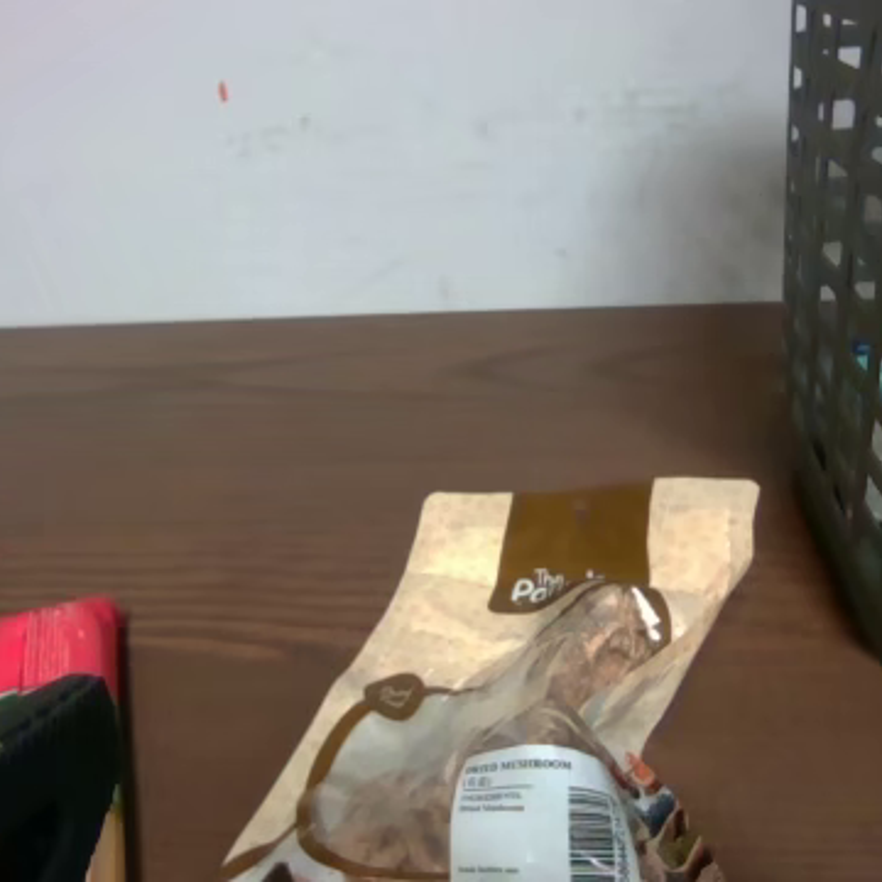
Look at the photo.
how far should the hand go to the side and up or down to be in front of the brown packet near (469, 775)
You'd go 0.6 cm left and 10.9 cm down.
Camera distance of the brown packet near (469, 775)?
Approximately 22.2 cm.
